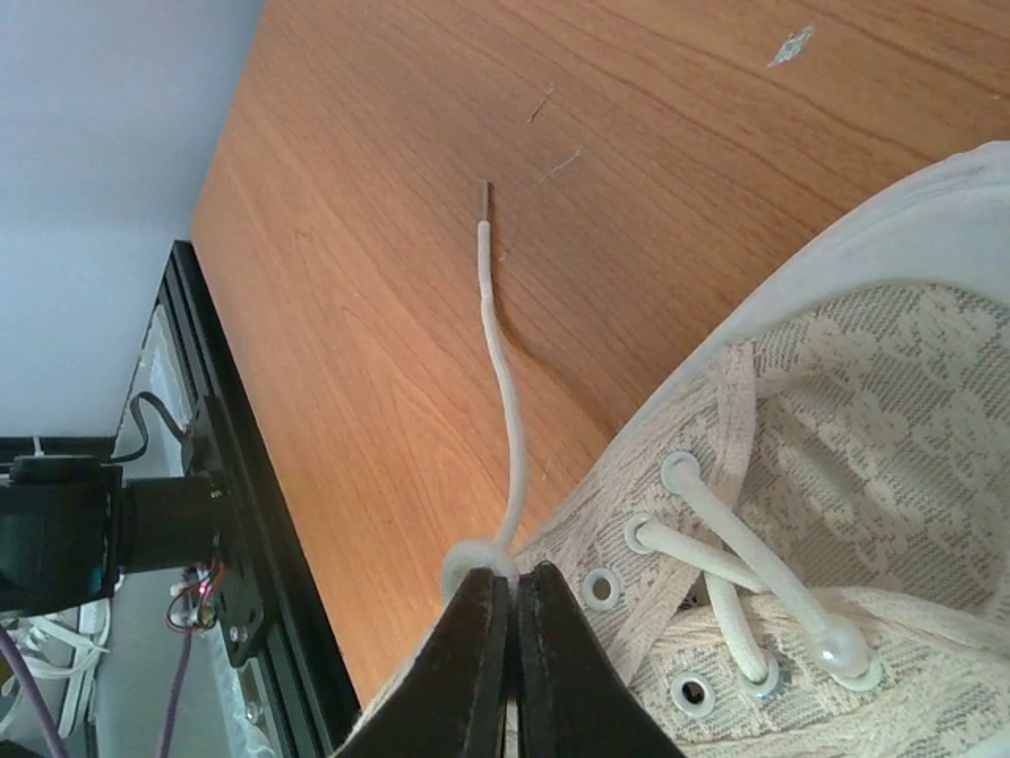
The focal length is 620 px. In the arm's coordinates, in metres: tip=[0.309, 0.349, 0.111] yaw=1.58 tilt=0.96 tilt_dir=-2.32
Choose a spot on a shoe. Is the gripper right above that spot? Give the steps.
Shoe: pixel (731, 611)
Spot straight below the gripper: (673, 568)
Offset right in the image ~ 0.012 m
Offset up in the image ~ -0.008 m
Image right, in the arm's axes = (cos(yaw), sin(yaw)) = (cos(1.58), sin(1.58)) = (-0.009, 1.000)
Image up, in the arm's axes = (-sin(yaw), cos(yaw)) = (-1.000, -0.009)
Move = offset right * image right + offset up * image up = 0.012 * (-0.009, 1.000) + (-0.008) * (-1.000, -0.009) = (0.008, 0.012) m
New position = tip + move = (0.309, 0.349) + (0.008, 0.012) = (0.317, 0.361) m
Length of the move = sqrt(0.008**2 + 0.012**2) = 0.014 m
Lined up (within 0.02 m)? 0.014 < 0.02, so yes
